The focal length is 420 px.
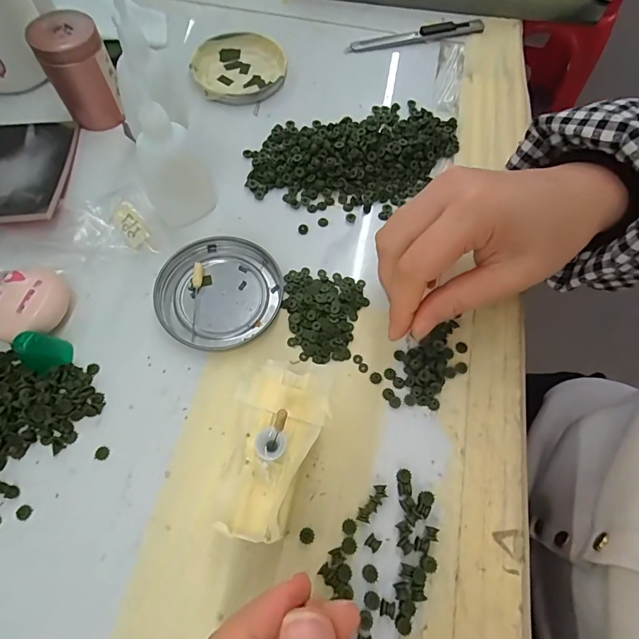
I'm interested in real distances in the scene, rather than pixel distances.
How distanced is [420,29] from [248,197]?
241 millimetres

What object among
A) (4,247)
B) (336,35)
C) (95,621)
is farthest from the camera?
(336,35)

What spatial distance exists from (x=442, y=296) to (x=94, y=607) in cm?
23.3

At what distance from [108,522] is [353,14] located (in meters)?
0.466

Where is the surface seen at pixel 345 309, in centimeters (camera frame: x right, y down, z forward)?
(1.7, -0.7, 26.9)

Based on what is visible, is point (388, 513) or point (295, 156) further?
point (295, 156)

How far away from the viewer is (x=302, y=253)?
0.289 meters

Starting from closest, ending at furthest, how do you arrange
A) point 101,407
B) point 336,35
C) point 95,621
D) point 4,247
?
point 95,621 → point 101,407 → point 4,247 → point 336,35

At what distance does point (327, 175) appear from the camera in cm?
30.6

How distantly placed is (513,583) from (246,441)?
154 millimetres

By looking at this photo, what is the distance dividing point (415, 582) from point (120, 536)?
0.499ft

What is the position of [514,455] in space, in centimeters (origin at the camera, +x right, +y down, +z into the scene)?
(11.1, 7.7, 23.7)

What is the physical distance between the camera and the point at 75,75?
0.954 feet

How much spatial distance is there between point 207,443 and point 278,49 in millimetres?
329

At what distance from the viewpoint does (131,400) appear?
9.61 inches

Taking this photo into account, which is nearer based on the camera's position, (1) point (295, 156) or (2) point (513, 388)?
(2) point (513, 388)

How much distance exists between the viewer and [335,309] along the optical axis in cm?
26.4

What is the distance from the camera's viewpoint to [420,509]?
22.2cm

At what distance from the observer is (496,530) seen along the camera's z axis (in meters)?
0.223

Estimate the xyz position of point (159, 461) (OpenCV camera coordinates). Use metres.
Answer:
(-0.089, 0.079, 0.232)

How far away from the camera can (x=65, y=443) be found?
9.15 inches

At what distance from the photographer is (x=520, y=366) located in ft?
0.859

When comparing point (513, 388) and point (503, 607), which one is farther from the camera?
point (513, 388)
